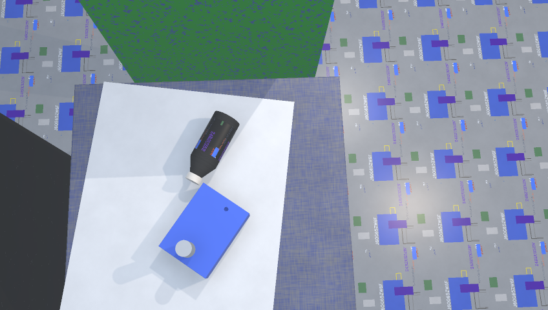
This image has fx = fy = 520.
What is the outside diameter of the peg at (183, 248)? 29 mm.
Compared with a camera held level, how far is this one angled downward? 77 degrees.
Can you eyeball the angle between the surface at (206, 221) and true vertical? 90 degrees.
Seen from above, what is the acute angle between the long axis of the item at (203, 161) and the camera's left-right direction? 63 degrees.
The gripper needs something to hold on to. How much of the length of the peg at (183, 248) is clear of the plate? 46 mm.
